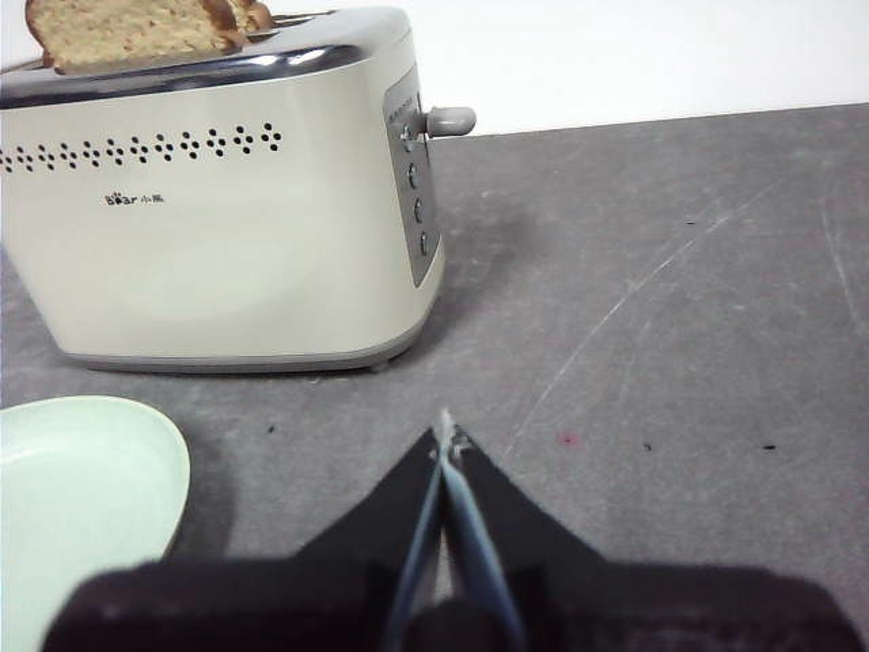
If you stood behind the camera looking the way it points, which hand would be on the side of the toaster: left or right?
left
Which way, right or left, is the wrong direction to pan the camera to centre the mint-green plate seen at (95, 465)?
right
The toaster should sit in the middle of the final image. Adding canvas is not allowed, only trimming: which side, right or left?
right
